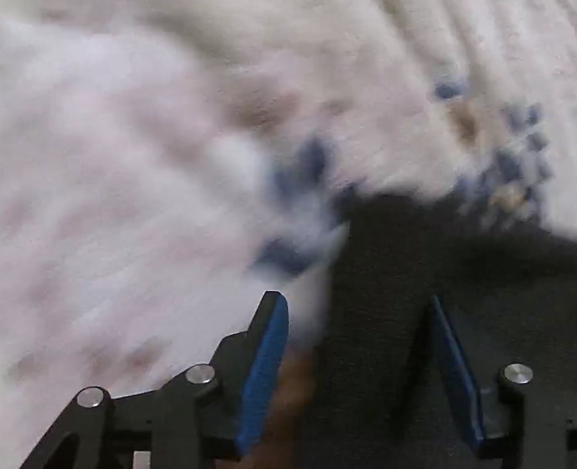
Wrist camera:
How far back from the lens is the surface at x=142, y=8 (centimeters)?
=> It's 13.4 cm away.
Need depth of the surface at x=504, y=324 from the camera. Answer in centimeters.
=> Close to 17.0 cm.
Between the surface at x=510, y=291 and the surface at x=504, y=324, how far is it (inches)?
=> Somewhere around 0.7 in.
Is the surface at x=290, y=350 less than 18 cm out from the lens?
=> Yes
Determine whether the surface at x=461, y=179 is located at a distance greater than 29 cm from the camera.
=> No
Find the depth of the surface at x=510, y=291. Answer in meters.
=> Estimated at 0.173 m.
